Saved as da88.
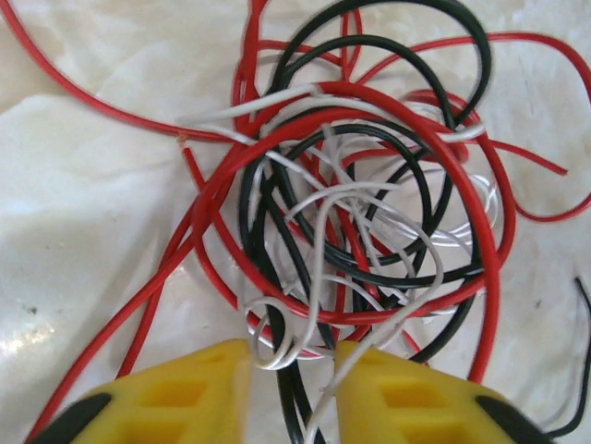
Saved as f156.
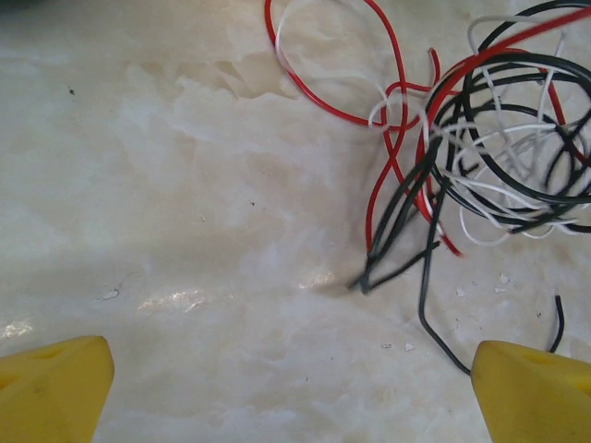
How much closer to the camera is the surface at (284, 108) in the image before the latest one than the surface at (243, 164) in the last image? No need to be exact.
0.07 metres
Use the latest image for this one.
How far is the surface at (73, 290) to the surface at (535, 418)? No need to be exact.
Approx. 0.14 metres
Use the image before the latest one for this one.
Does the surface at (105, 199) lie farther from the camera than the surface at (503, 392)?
No
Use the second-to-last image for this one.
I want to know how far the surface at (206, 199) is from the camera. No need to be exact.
Approx. 0.10 metres
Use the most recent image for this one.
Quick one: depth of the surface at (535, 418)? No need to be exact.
Approx. 0.07 metres
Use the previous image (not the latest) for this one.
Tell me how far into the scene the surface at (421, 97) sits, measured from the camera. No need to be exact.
Approx. 0.18 metres
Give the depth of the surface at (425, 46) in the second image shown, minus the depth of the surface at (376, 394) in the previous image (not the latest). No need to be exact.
0.20 metres
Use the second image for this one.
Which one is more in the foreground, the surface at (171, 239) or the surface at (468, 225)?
The surface at (171, 239)
